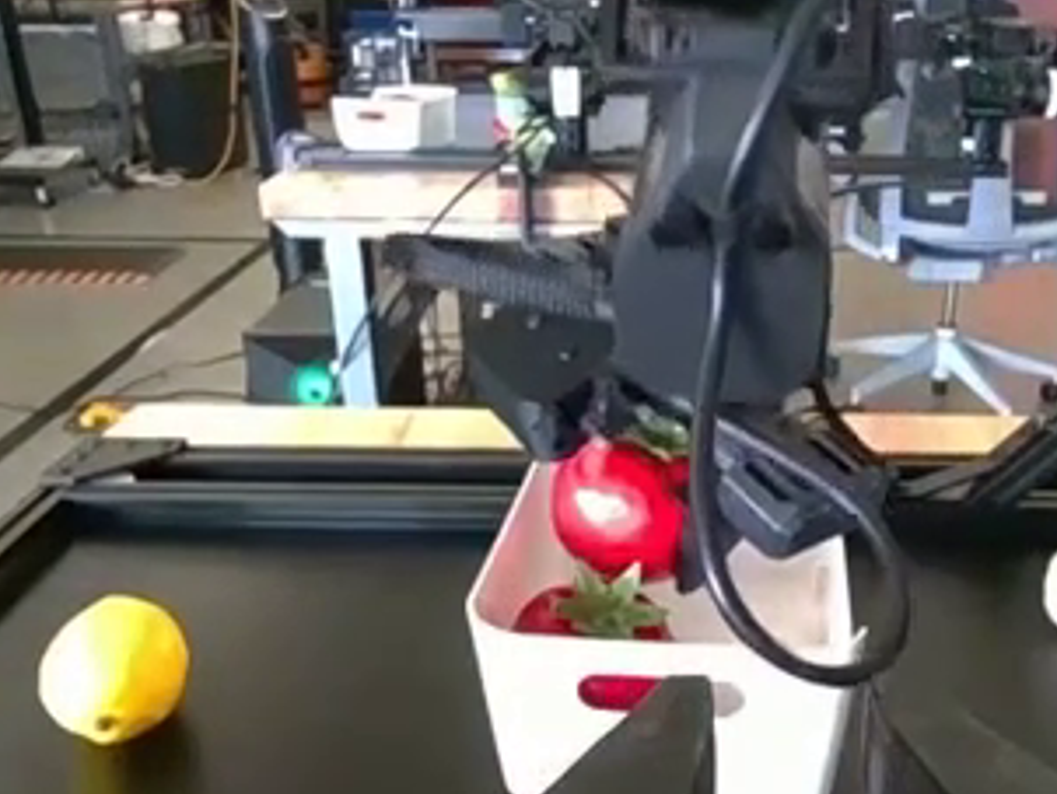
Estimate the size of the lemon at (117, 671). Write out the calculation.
True size ≈ 5.3 cm
Endpoints: (69, 623), (165, 719)
Size in the image = sqrt((165 - 69)^2 + (719 - 623)^2) = 136 px
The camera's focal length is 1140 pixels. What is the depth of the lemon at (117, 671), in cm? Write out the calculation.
Distance from the camera = focal length * true size / size in the image = 1140 * 5.3 / 136 = 44.4 cm
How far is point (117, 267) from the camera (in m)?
4.238
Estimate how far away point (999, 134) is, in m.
1.688
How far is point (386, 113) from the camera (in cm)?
172.6
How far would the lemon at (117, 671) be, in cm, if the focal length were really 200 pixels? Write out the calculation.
Distance from the camera = focal length * true size / size in the image = 200 * 5.3 / 136 = 7.8 cm
